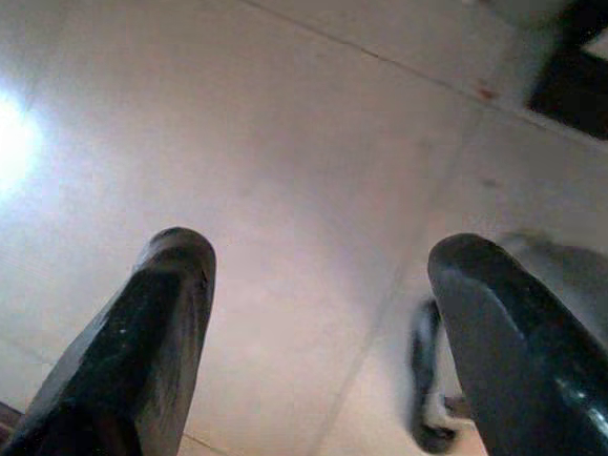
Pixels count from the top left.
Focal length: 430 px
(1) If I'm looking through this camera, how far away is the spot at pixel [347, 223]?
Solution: Close to 0.552 meters.
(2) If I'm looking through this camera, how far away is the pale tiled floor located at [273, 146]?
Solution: Close to 0.554 meters.
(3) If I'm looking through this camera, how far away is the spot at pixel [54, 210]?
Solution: Close to 0.574 meters.
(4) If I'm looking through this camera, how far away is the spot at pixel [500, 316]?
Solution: Close to 0.071 meters.
